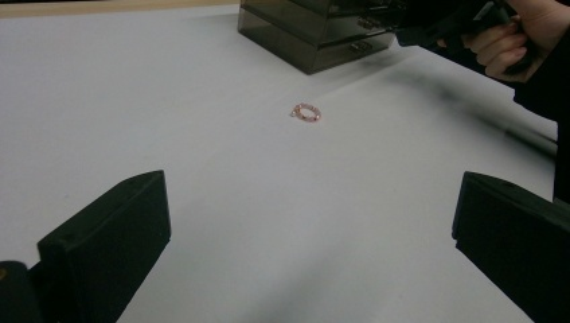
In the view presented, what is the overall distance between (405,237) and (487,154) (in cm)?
19.2

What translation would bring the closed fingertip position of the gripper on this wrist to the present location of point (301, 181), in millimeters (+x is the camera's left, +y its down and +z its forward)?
(-3, 7, 113)

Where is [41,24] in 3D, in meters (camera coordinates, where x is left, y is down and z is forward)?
(0.252, -0.141, 0.299)

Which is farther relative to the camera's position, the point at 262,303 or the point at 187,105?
the point at 187,105

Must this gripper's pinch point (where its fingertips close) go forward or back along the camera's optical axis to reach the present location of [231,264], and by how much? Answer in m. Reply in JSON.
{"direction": "forward", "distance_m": 0.053}

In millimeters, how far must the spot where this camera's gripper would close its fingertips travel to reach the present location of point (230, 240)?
87

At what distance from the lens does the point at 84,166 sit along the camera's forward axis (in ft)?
0.623

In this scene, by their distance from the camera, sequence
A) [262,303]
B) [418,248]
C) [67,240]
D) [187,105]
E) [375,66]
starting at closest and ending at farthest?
[67,240] < [262,303] < [418,248] < [187,105] < [375,66]

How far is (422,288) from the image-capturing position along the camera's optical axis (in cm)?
18.4

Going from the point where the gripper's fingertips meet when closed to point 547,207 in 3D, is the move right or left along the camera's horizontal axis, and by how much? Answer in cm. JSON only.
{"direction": "right", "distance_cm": 5.2}

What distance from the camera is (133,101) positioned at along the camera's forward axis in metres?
0.248

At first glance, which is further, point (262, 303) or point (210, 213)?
point (210, 213)

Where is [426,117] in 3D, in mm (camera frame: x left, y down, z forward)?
(-172, -53, 352)

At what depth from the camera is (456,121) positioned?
363 mm

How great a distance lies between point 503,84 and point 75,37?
631mm

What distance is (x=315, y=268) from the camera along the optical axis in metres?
0.177

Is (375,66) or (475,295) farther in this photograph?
(375,66)

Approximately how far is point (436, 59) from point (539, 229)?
1.748ft

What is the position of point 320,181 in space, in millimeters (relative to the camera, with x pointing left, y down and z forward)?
(-28, 15, 232)

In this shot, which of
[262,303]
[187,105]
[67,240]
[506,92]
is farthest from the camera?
[506,92]

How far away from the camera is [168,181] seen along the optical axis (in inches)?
7.78

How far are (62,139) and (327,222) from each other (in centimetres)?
19.4

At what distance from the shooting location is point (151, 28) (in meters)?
0.348

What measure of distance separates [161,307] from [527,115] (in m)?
0.535

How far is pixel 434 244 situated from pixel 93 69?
0.326 m

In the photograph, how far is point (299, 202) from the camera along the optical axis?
0.692 ft

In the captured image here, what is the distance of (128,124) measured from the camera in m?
0.226
